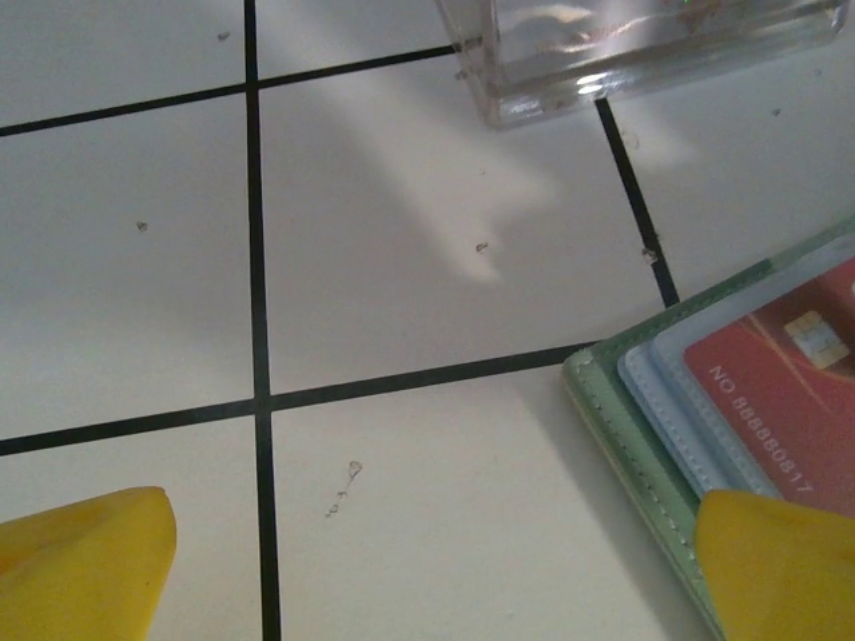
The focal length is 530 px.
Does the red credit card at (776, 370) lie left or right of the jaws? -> Right
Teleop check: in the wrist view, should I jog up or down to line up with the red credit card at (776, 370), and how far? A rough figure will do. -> Up by 17 millimeters
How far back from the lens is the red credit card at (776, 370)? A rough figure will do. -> 104 millimeters
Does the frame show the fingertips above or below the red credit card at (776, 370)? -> Below
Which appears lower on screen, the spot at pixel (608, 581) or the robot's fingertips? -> The spot at pixel (608, 581)
